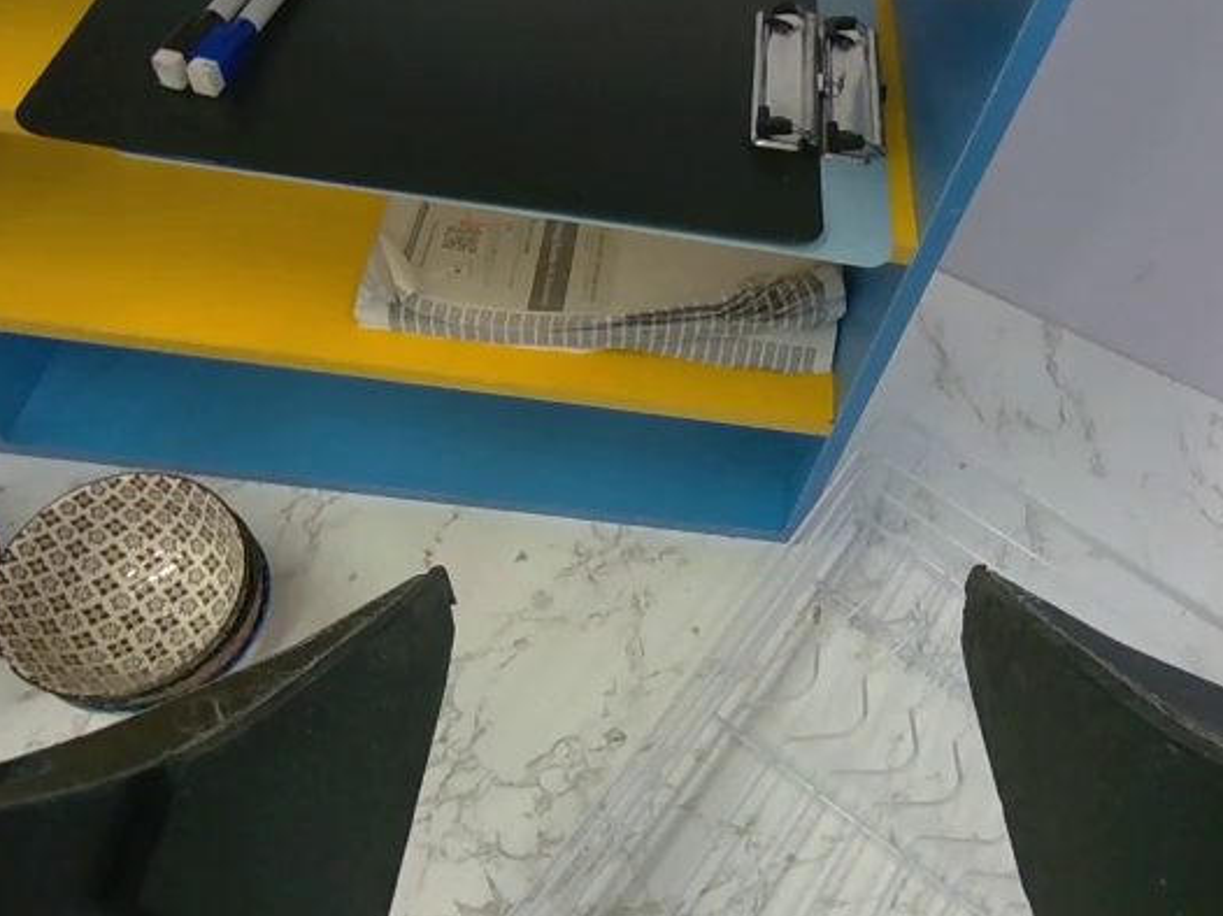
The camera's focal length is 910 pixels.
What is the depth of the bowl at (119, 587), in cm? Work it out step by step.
Real span ≈ 11.4 cm
Edge pixels: (108, 698), (130, 473)
Span in pixels = √((130 − 108)² + (698 − 473)²) = 226 px
Depth = focal length × real span ÷ span in pixels = 910 × 11.4 ÷ 226 = 45.9 cm
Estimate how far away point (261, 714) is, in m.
0.090
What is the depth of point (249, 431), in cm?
58.8
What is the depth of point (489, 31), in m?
0.401
